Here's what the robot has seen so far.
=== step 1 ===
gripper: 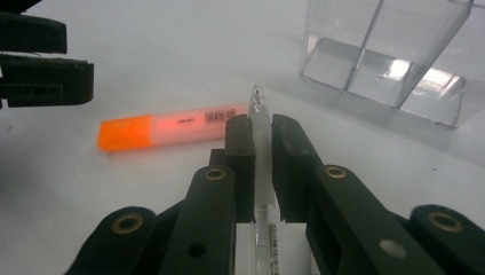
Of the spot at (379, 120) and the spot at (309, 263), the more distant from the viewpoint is the spot at (379, 120).
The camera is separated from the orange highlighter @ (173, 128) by one hundred eighty-three millimetres.
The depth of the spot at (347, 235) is fifty-four millimetres.
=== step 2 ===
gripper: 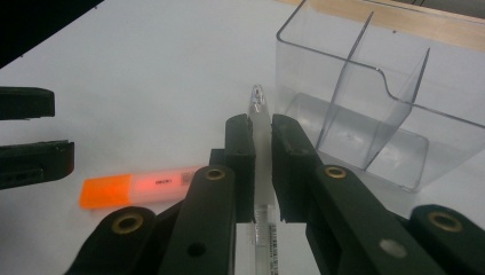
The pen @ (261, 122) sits one hundred millimetres from the camera.
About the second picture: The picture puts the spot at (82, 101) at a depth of two hundred seventy-one millimetres.
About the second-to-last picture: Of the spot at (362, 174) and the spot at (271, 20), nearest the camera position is the spot at (362, 174).
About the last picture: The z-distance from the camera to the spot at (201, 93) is two hundred sixty-five millimetres.
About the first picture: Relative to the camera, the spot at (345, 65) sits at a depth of one hundred eighty-six millimetres.
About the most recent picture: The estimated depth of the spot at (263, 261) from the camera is eighty millimetres.
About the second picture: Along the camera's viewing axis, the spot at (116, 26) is three hundred forty-four millimetres out.
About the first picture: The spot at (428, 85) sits one hundred sixty-three millimetres from the camera.
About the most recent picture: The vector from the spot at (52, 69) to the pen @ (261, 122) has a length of three hundred twenty-six millimetres.
